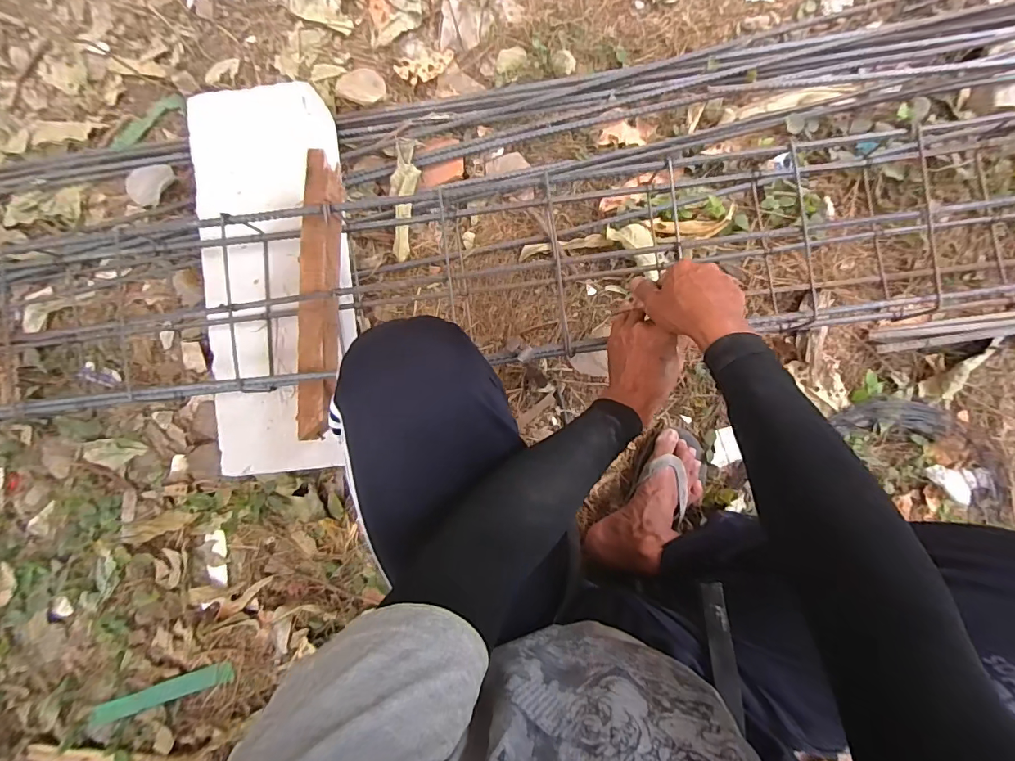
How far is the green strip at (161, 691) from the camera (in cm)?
73.7
